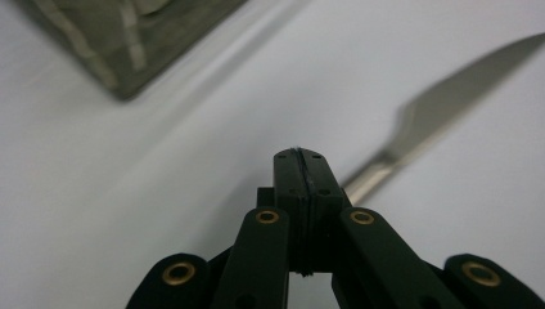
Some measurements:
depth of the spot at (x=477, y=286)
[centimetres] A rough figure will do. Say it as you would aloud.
five centimetres
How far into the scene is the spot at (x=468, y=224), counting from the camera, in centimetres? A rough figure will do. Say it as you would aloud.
twelve centimetres
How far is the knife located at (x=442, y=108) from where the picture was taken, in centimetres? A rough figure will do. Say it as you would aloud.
fourteen centimetres
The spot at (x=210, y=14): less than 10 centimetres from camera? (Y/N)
N
